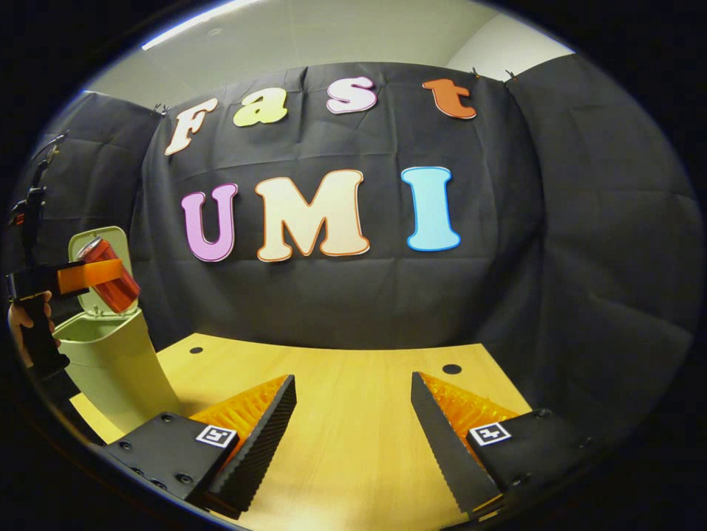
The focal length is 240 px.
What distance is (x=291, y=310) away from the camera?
837 mm

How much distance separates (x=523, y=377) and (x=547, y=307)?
1.263ft

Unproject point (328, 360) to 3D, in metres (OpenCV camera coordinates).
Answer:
(-0.079, 0.345, 0.731)

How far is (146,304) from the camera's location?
38.20 inches

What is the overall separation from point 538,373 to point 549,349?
14.1 centimetres

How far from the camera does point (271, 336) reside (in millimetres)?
864

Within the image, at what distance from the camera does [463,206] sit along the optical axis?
717mm

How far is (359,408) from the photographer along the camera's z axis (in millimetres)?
466

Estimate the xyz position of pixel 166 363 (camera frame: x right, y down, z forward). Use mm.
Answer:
(-678, 378, 605)

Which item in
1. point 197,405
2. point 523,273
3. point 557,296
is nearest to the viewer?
point 197,405

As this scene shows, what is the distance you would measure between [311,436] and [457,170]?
931 millimetres

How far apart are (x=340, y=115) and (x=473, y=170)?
20.86 inches

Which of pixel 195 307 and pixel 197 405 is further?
pixel 195 307

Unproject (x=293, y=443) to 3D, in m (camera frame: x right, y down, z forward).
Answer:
(-0.117, 0.388, 0.339)

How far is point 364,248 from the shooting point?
775mm

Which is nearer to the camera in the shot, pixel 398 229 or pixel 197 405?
pixel 197 405

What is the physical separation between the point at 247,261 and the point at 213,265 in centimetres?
17.0

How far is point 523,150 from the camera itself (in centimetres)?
63.5

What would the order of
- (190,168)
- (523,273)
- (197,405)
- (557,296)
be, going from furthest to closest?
(190,168) → (523,273) → (557,296) → (197,405)

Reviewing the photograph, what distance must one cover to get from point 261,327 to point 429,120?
42.63 inches

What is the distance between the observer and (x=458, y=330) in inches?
30.44

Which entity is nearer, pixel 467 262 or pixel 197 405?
pixel 197 405

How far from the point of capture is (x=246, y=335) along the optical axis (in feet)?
2.881
